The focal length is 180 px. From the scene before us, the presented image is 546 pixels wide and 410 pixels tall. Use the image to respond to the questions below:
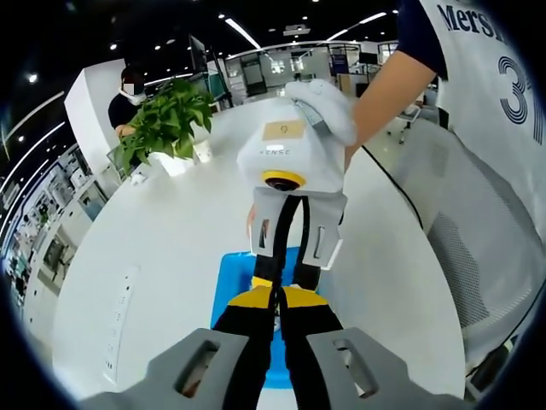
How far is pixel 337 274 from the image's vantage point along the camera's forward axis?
23.1cm

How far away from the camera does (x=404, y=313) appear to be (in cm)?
16.0

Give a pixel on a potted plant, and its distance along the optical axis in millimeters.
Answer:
[165,125], 427 millimeters

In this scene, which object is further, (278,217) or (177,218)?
(177,218)

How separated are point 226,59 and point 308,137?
6.517m

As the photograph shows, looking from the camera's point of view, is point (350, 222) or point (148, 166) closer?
point (350, 222)

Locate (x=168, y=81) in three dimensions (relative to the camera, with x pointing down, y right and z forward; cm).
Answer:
(-39.2, -33.9, 38.8)

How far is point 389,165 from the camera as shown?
1712mm

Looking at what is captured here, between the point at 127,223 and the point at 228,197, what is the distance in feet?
1.240

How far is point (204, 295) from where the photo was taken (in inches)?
9.49

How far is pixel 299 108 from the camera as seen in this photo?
10.5cm

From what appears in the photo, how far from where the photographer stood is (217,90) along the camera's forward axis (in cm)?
137.9

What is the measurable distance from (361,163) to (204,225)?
1.328ft

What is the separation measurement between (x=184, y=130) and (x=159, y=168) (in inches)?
14.35

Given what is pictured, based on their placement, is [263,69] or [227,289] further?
[263,69]

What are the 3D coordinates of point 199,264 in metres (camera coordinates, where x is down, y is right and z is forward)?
(0.102, -0.136, 0.287)

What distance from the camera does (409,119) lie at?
164.5cm

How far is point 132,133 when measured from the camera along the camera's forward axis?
0.406m
